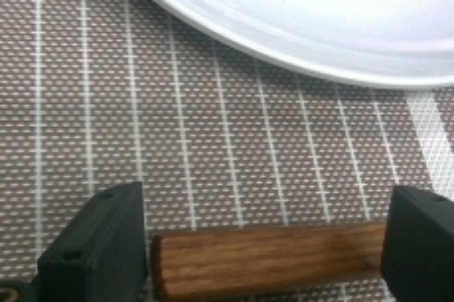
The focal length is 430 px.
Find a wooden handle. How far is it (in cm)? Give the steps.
Pixel: (216, 265)
Endpoints: (267, 227), (270, 292)
Span in the image = √((270 - 267)² + (292 - 227)²) = 65 px
Physical span ≈ 1.5 cm
Distance from the camera = focal length · physical span / span in the image = 430 · 1.5 / 65 = 9.9 cm
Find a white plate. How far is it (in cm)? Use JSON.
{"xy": [381, 26], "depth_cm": 14.7}
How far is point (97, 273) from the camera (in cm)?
6.6
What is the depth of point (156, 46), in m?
0.129
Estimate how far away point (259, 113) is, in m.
0.129
